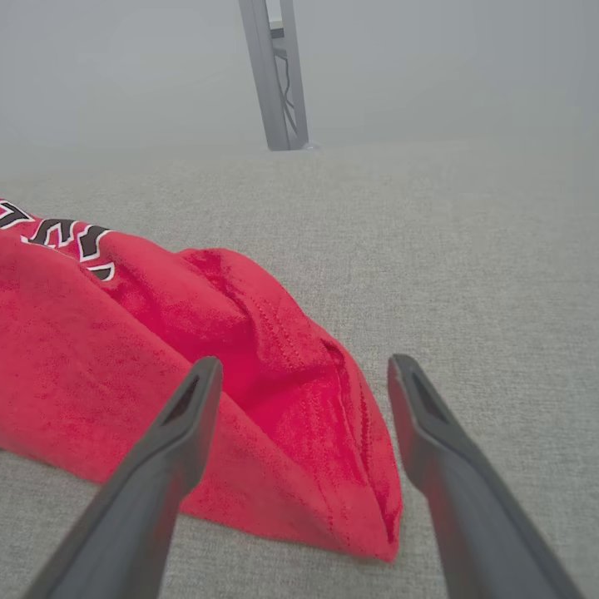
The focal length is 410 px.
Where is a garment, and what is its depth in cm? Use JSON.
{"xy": [59, 333], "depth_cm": 16.8}
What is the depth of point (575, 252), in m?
0.228
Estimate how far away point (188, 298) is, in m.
0.176
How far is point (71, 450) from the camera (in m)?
0.157
